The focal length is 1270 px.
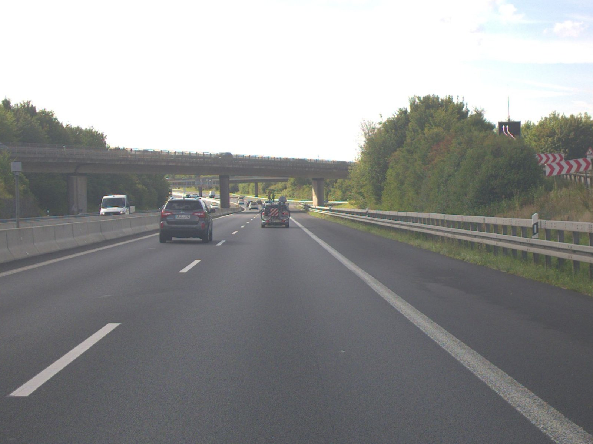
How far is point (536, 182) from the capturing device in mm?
56683

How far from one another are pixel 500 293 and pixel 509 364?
9.35 m

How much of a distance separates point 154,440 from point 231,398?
1601 mm

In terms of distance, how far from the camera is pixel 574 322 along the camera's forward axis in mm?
16632

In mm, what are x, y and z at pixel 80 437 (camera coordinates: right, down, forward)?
(-1400, 1391, 8244)

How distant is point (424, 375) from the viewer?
11269 mm

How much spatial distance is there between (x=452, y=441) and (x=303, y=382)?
276cm

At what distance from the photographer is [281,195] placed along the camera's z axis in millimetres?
79954

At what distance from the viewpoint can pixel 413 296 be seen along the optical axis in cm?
2053

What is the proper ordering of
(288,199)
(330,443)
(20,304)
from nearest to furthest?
(330,443), (20,304), (288,199)

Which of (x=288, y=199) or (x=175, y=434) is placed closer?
(x=175, y=434)

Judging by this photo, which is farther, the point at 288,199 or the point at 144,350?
the point at 288,199

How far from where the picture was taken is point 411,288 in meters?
22.6

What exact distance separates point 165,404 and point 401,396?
1873 millimetres

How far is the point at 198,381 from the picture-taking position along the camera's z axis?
10977 millimetres

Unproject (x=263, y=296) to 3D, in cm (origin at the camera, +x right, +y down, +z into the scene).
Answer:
(-52, 119, 2034)

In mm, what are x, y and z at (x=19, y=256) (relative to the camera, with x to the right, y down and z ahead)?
(-6865, 857, 31490)

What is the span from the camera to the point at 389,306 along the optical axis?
61.9ft

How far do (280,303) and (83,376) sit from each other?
313 inches

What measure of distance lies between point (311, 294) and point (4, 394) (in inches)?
439

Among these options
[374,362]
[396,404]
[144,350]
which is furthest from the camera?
[144,350]

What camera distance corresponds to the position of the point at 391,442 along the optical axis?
26.6ft

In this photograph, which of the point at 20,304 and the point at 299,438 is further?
the point at 20,304
